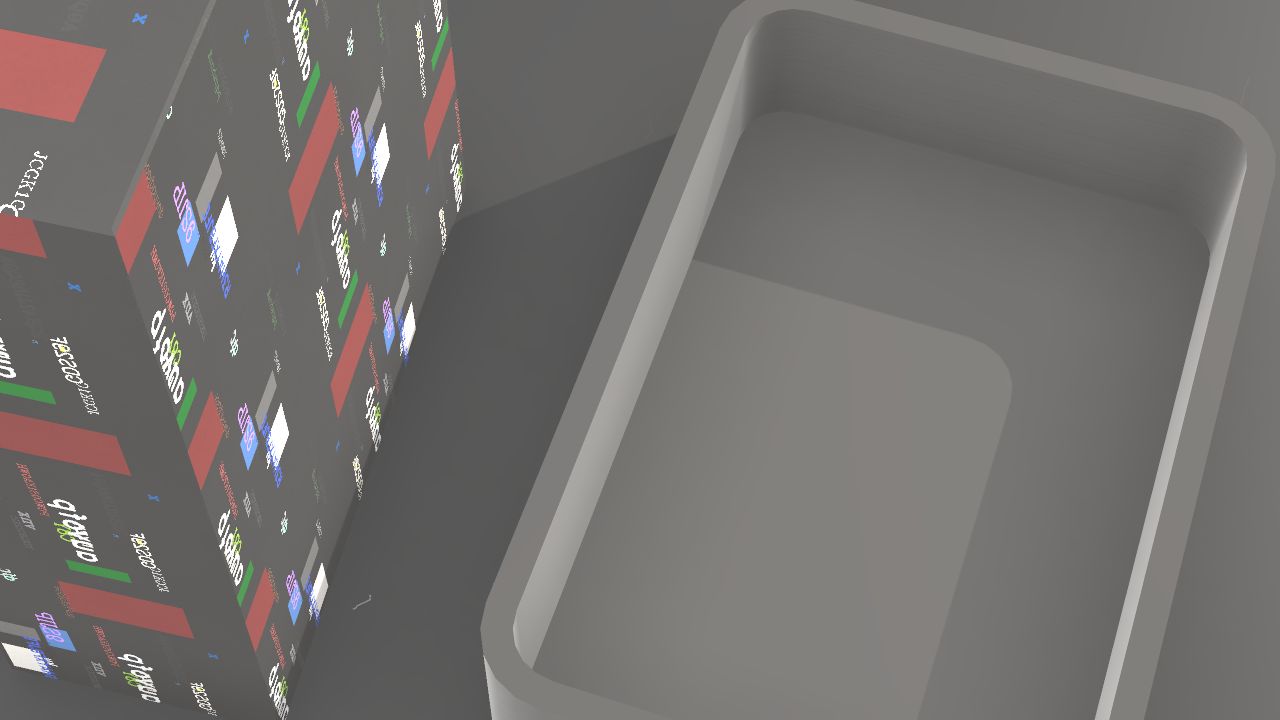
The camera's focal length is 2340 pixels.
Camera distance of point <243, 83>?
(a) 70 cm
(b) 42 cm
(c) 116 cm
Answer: (b)
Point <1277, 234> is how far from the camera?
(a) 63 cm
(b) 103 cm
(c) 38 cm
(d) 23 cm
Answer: (a)
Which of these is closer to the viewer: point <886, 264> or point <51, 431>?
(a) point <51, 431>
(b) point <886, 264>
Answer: (a)
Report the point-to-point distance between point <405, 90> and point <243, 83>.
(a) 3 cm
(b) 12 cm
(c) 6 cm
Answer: (b)
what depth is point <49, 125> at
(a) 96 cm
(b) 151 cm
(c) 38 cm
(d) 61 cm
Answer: (c)
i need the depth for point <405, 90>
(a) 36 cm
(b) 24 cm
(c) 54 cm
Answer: (c)
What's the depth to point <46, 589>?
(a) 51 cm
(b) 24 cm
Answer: (a)
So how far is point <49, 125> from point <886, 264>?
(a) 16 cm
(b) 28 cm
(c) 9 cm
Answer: (b)
